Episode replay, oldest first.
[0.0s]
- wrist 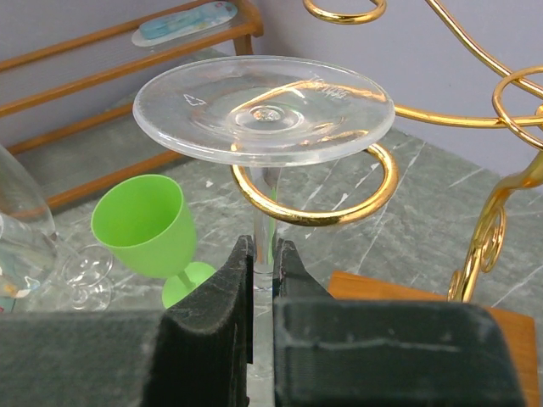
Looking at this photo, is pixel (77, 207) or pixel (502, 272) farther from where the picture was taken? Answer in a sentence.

From the camera's viewpoint, the farther of pixel (77, 207) and pixel (502, 272) is pixel (77, 207).

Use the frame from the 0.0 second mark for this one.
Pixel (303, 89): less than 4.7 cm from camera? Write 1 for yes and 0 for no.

0

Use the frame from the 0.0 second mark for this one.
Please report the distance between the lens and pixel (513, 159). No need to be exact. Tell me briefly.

The camera is separated from pixel (513, 159) by 48 cm.

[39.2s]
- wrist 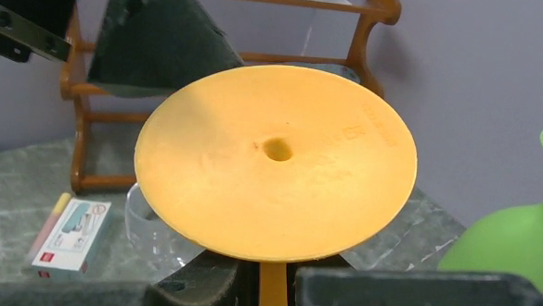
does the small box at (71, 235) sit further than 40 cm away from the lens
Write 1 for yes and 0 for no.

1

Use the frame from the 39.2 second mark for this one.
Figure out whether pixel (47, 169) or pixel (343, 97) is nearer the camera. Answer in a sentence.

Between pixel (343, 97) and pixel (47, 169), the one more in the foreground is pixel (343, 97).

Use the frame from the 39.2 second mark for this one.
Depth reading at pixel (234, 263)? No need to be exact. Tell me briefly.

Looking through the camera, pixel (234, 263) is about 8 cm away.

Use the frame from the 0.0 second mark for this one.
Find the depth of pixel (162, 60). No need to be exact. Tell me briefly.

Measured from the camera, pixel (162, 60) is 51 cm away.

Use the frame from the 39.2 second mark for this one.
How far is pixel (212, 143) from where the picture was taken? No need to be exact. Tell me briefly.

Judging by eye, pixel (212, 143) is 11 cm from the camera.

